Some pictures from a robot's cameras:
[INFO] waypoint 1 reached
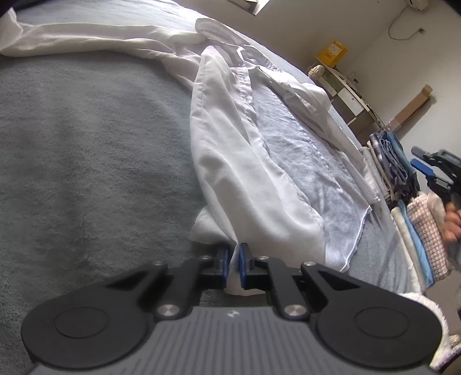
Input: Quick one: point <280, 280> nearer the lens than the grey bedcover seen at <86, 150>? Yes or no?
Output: yes
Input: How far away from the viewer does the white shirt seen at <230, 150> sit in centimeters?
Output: about 18.2 centimetres
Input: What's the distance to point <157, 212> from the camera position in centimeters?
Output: about 13.8 centimetres
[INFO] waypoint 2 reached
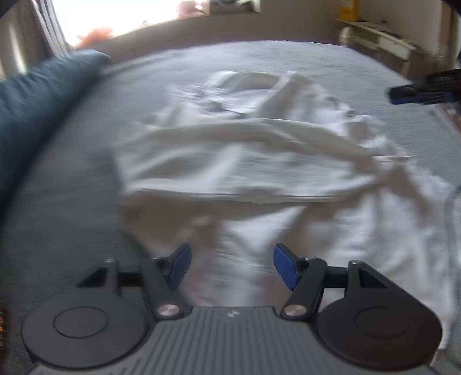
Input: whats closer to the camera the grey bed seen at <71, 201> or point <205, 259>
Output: point <205, 259>
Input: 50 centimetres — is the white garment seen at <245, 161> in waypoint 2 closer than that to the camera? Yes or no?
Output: yes
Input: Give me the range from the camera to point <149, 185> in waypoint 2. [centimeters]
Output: about 25.3 centimetres
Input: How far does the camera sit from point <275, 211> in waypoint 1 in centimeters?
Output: about 16.0 centimetres
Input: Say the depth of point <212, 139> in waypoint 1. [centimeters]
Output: about 17.8 centimetres
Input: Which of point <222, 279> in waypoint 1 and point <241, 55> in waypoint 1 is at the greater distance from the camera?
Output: point <241, 55> in waypoint 1
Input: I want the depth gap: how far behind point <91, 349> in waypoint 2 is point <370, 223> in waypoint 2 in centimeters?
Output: about 17.6 centimetres
